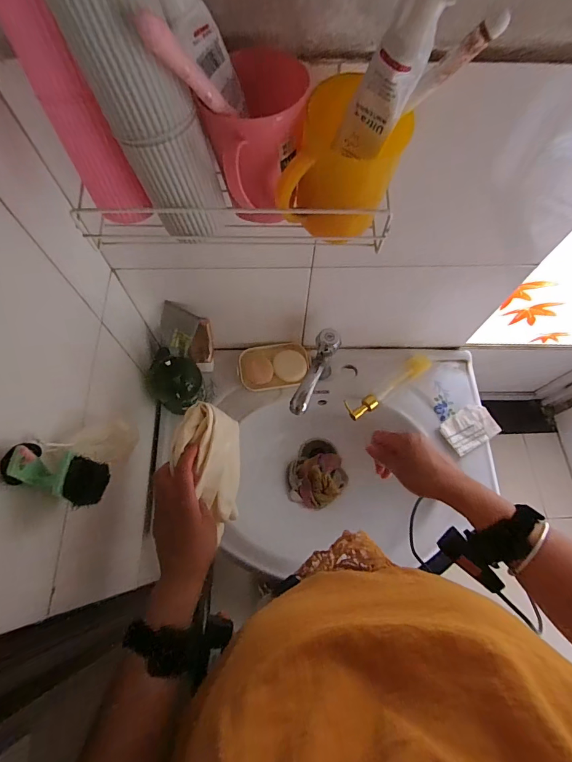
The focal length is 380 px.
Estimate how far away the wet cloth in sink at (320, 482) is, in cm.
75.1
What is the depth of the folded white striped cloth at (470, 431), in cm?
70.2
